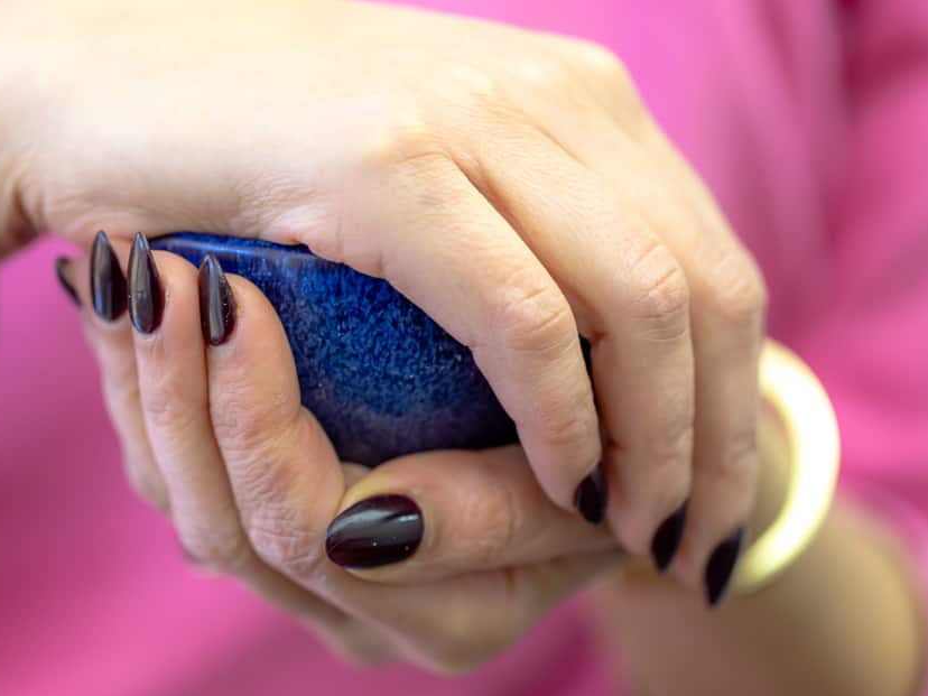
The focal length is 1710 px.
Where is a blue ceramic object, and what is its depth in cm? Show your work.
Pixel: (364, 352)
Endpoints: (170, 234), (488, 446)
Size in the image = √((488 − 170)² + (446 − 234)²) = 382 px
True size ≈ 7.3 cm
Distance from the camera = focal length × true size ÷ size in the image = 1710 × 7.3 ÷ 382 = 32.7 cm
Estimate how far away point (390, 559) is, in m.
0.340
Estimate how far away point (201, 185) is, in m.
0.320
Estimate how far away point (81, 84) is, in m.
0.331
